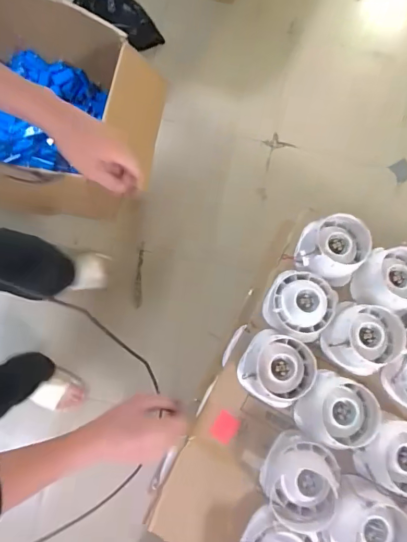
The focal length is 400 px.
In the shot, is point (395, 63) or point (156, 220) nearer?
point (156, 220)

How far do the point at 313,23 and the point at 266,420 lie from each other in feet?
5.051

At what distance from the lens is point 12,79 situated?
0.402 metres

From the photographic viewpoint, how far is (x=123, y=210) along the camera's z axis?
4.253 ft

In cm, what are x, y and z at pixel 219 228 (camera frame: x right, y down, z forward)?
(5.7, -14.8, 137.6)

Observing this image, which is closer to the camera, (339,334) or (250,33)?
(339,334)

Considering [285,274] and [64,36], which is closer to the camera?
[285,274]

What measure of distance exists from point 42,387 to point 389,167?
4.613 feet

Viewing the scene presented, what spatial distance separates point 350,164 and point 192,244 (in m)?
0.698

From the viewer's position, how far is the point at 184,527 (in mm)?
745

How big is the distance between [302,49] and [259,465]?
152.1 cm

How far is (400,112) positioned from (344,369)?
1201 millimetres

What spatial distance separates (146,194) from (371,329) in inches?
32.31

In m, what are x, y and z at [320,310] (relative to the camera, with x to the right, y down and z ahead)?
(0.236, 0.079, 0.797)

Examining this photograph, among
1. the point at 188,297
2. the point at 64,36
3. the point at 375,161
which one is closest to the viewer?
the point at 64,36

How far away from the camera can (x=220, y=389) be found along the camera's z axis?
823 mm

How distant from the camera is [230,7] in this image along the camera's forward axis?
1.559 meters

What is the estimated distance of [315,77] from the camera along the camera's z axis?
5.202ft

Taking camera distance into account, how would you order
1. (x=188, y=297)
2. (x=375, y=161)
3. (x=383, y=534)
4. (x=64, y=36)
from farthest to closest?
(x=375, y=161) > (x=188, y=297) > (x=64, y=36) > (x=383, y=534)

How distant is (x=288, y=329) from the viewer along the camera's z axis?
801 mm

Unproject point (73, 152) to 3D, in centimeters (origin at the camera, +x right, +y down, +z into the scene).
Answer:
(-15.1, -13.8, 45.9)

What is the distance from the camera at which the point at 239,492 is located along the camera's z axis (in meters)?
0.754

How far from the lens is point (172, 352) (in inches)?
47.94
